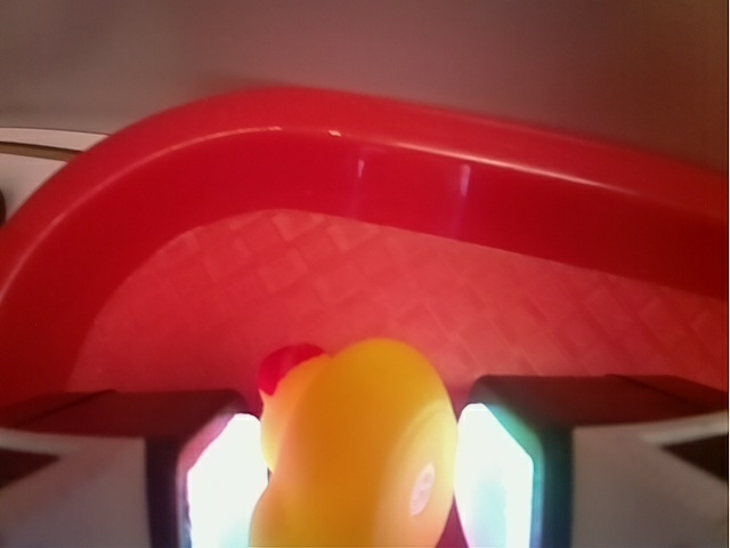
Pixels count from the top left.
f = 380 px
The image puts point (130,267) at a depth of 75 millimetres.
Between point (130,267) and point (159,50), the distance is 44 millimetres.
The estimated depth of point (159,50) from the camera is 71 millimetres.
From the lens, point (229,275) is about 76 millimetres away.
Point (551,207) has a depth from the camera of 68 millimetres.
